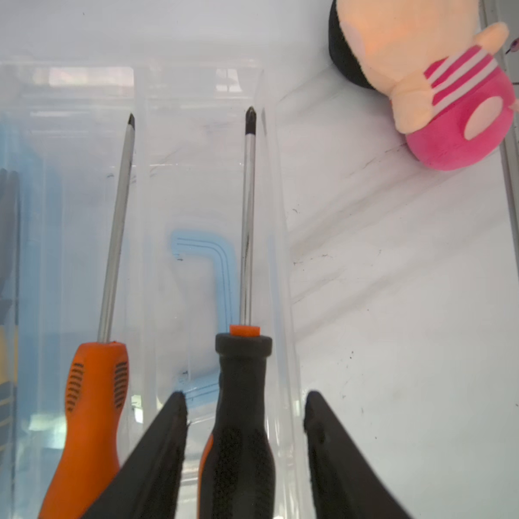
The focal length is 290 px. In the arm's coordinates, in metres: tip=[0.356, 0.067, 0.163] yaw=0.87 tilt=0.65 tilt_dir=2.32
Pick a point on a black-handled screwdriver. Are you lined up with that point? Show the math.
Black-handled screwdriver: at (241, 368)
Spot straight below the gripper: (235, 391)
Gap right in the image ~ 0.002 m
Gap up in the image ~ 0.008 m
Image right, in the arm's axes = (cos(yaw), sin(yaw)) = (cos(0.87), sin(0.87)) = (0.645, 0.764)
Image up, in the arm's axes = (-sin(yaw), cos(yaw)) = (-0.764, 0.645)
Move = gap right * image right + gap up * image up = 0.002 * (0.645, 0.764) + 0.008 * (-0.764, 0.645) = (-0.005, 0.007) m
New position = tip + move = (0.356, 0.067) + (-0.005, 0.007) = (0.351, 0.074) m
Length of the move = sqrt((-0.005)**2 + 0.007**2) = 0.009 m
Lined up (within 0.02 m)? 0.009 < 0.02, so yes
